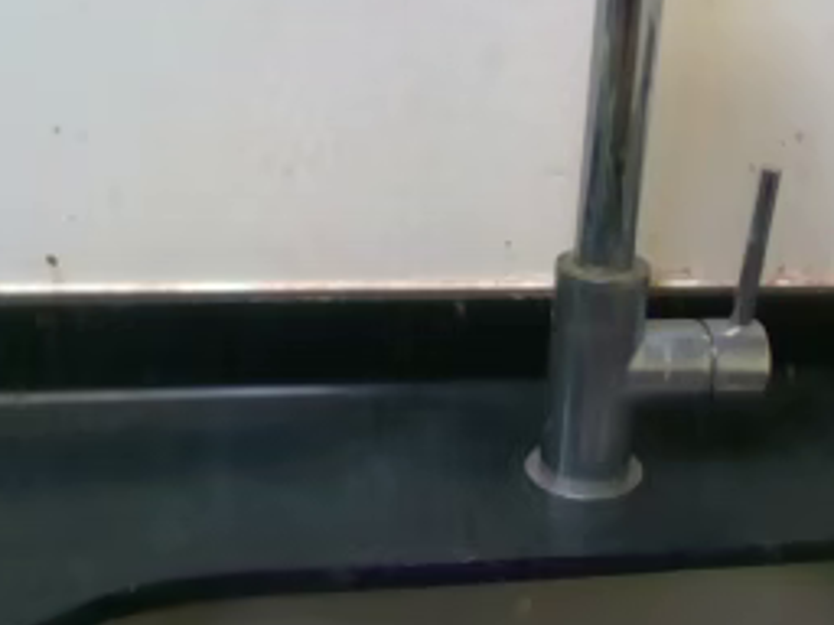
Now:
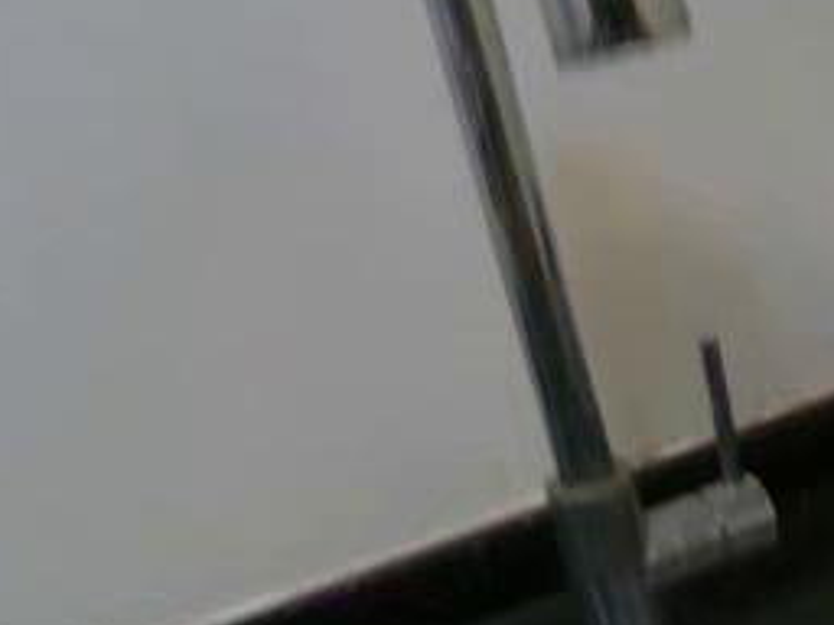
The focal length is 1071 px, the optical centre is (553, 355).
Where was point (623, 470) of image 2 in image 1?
[640, 270]
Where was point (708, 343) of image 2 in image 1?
[770, 171]
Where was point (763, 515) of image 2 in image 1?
[757, 365]
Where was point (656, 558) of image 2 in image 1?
[641, 366]
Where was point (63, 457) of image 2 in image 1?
[79, 64]
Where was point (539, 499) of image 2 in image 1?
[540, 278]
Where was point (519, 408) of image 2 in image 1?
[549, 186]
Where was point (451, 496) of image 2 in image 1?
[451, 249]
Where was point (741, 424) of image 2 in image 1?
[764, 272]
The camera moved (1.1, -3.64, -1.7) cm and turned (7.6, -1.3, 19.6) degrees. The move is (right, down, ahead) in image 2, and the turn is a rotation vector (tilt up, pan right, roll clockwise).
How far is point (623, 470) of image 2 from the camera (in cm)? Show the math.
Match in image 1: (640, 270)
Lens distortion: small
With the camera's turn undone = (640, 270) rotated by (-7.6, 1.3, -19.6) degrees = (654, 381)
Disparity in y = 381 - 470 = -89 px
Pixels from centre = 381 - 355 = 26 px
Depth = (focal length × move down - pixels from centre × move ahead) / disparity = (1071 × (-3.64) - 26 × (-1.7)) / (-89) = (-3898.44 - (-44.2)) / (-89) = -3854.24 / (-89) = 43.3 cm
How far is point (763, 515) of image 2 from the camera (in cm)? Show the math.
Match in image 1: (757, 365)
Lens distortion: small
With the camera's turn undone = (757, 365) rotated by (-7.6, 1.3, -19.6) degrees = (799, 431)
Disparity in y = 431 - 515 = -84 px
Pixels from centre = 431 - 355 = 76 px
Depth = (focal length × move down - pixels from centre × move ahead) / disparity = (1071 × (-3.64) - 76 × (-1.7)) / (-84) = (-3898.44 - (-129.2)) / (-84) = -3769.24 / (-84) = 44.9 cm
